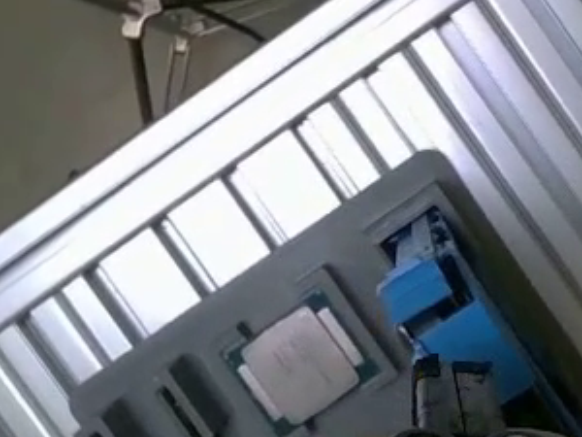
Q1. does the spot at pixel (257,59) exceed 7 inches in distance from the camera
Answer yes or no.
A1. yes

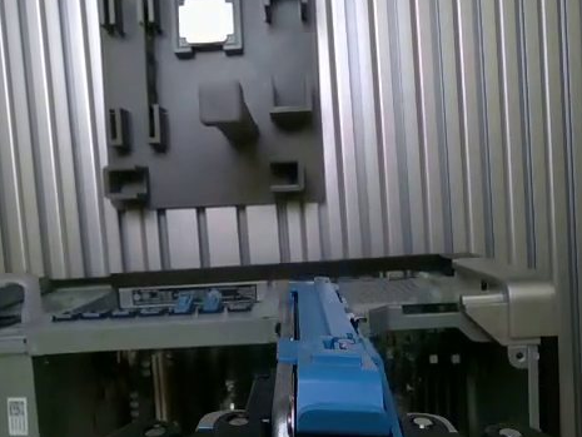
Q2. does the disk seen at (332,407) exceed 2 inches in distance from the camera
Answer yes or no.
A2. yes

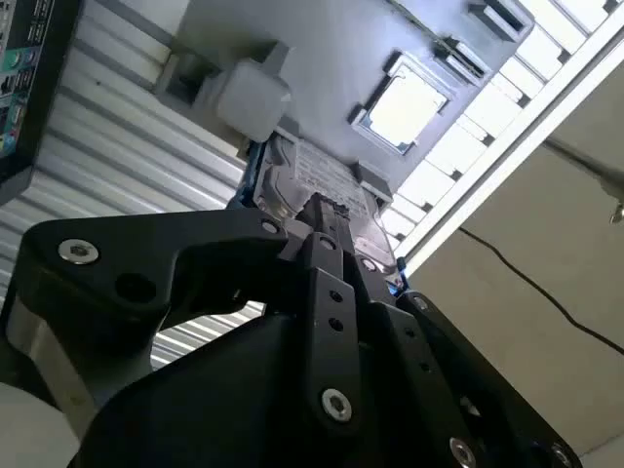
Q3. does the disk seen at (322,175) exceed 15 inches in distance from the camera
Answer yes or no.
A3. no

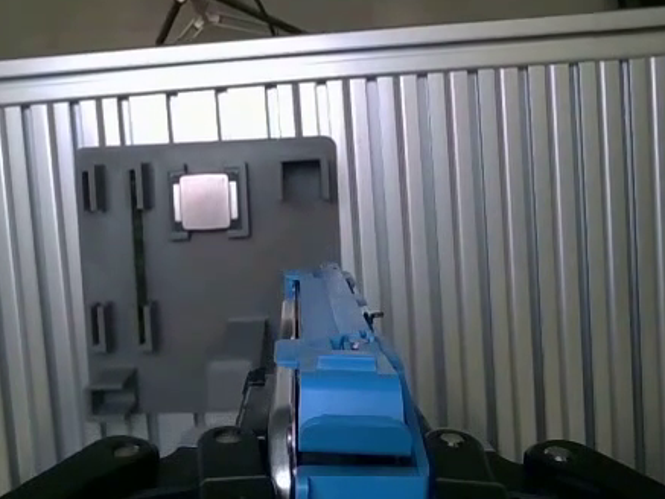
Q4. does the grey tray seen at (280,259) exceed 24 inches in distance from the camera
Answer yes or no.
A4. no

